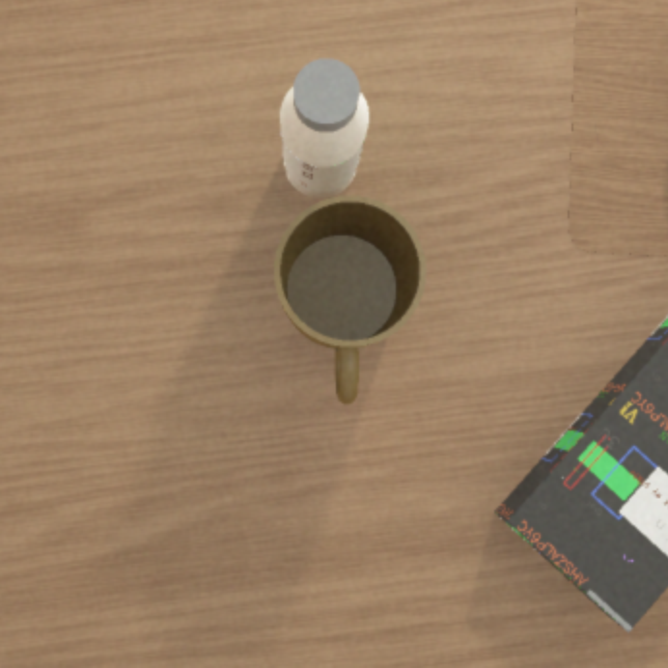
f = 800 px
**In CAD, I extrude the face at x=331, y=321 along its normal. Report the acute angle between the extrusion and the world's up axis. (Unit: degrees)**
0

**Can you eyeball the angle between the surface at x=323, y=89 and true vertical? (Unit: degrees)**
90

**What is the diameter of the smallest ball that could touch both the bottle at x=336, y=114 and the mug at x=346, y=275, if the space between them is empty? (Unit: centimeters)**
1.9

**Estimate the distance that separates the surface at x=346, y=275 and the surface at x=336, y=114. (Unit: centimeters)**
13.0

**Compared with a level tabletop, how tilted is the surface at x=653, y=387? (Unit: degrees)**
0

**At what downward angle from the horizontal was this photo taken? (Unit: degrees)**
86

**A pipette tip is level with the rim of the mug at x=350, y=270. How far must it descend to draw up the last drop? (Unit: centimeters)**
8.5

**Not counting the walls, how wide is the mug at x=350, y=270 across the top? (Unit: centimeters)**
6.7

